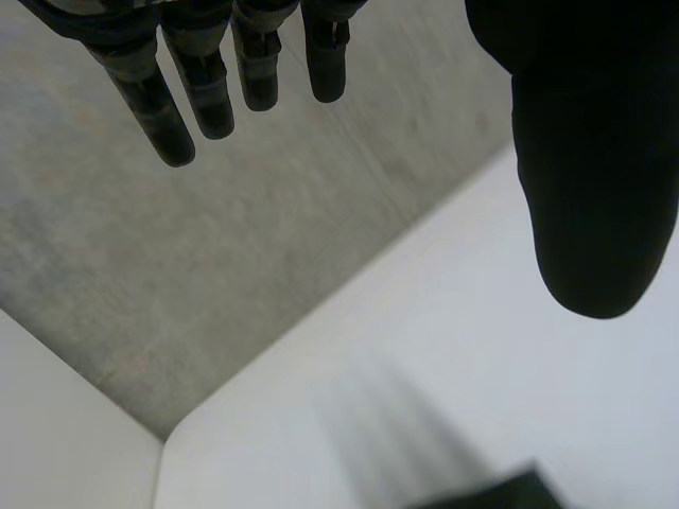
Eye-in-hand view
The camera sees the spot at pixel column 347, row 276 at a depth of 72.7 centimeters.
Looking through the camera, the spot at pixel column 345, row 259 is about 72.2 centimeters away.
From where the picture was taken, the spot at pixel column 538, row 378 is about 40.1 centimeters away.
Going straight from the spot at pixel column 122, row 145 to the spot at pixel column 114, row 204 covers 8.4 centimeters.
